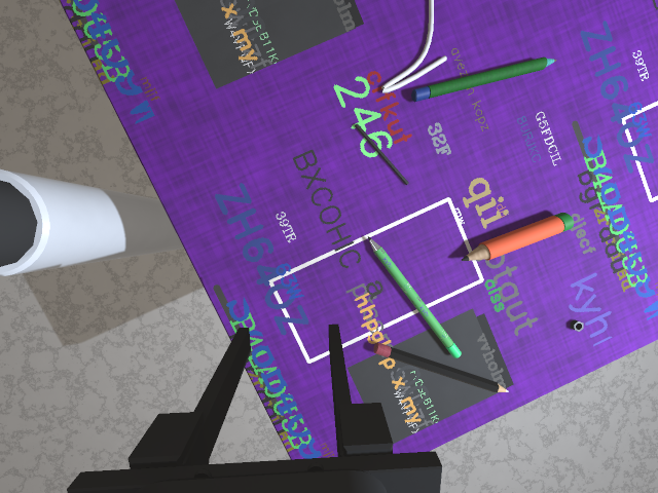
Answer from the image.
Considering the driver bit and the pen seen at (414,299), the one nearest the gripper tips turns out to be the pen.
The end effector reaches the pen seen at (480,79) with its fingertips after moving 17 cm to the right, 19 cm up and 11 cm forward.
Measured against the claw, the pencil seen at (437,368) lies right.
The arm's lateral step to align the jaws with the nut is 28 cm to the right.
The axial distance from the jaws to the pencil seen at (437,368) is 7 cm.
